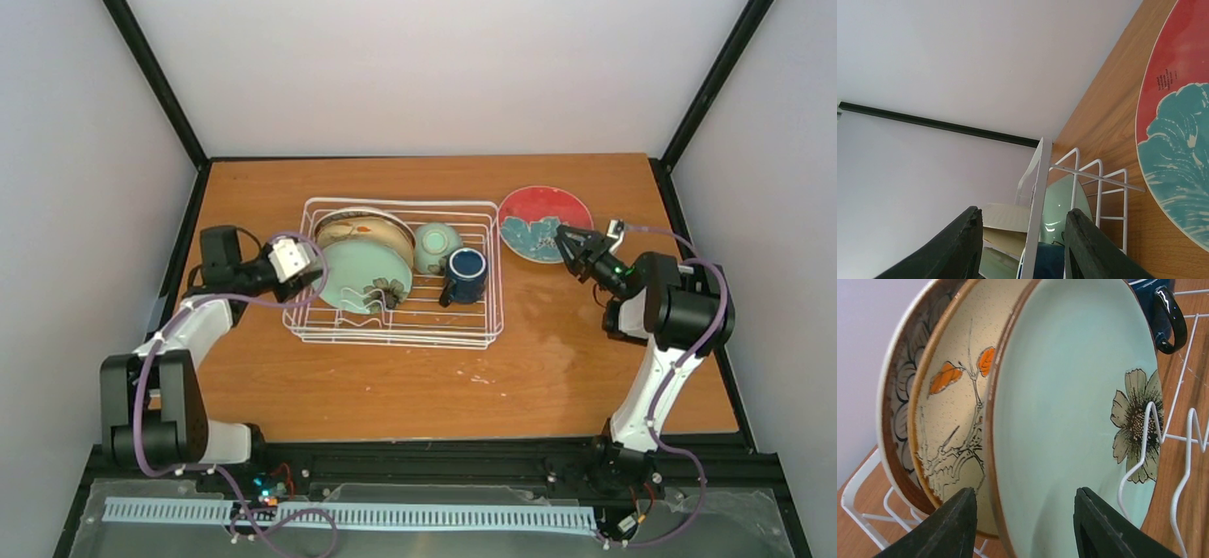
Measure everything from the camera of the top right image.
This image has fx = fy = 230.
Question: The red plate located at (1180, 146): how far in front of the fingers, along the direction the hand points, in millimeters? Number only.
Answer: 88

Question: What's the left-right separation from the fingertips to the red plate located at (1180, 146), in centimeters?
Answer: right by 12.3

